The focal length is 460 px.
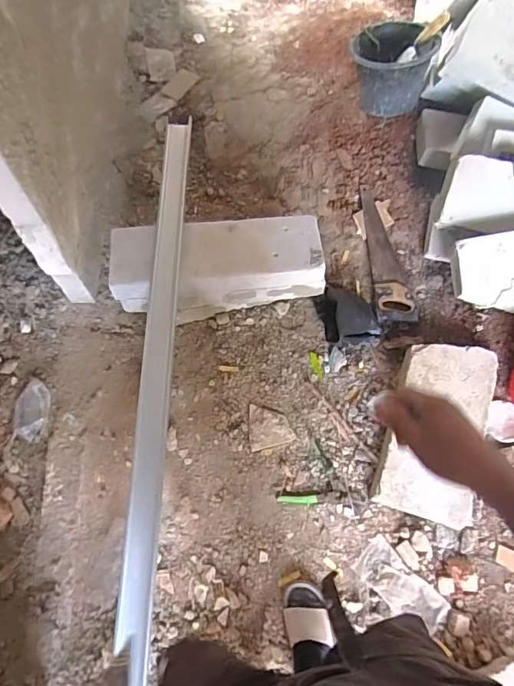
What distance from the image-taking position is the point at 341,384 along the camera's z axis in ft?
4.505

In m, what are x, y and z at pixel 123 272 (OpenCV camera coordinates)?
(-0.367, -0.194, 1.279)

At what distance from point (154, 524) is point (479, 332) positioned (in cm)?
105.5

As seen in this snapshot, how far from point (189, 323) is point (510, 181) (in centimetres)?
100.3

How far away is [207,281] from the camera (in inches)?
51.13

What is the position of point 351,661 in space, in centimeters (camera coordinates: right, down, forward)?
(9.9, 33.3, 48.5)

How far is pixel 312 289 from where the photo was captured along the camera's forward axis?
53.44 inches

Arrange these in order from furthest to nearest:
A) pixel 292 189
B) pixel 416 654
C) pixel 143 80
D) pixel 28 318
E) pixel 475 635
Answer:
pixel 143 80, pixel 292 189, pixel 28 318, pixel 475 635, pixel 416 654

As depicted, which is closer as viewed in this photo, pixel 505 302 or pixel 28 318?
pixel 505 302

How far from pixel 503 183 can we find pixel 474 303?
339 millimetres

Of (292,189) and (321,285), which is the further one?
(292,189)

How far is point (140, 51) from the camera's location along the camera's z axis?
193.6 centimetres

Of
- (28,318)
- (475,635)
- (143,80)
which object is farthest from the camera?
(143,80)

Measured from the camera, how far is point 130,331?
55.37 inches

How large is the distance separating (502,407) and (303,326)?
2.034ft

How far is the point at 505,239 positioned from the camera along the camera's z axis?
4.120 feet

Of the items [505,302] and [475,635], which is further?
[505,302]

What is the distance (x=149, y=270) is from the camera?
1305 mm

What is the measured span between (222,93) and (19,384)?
1329 mm

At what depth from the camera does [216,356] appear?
4.610 ft

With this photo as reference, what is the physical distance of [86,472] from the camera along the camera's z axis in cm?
124.9

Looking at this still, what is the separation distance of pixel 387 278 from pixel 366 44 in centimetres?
77.3

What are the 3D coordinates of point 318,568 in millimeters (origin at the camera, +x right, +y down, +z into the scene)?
(157, 575, 1181)
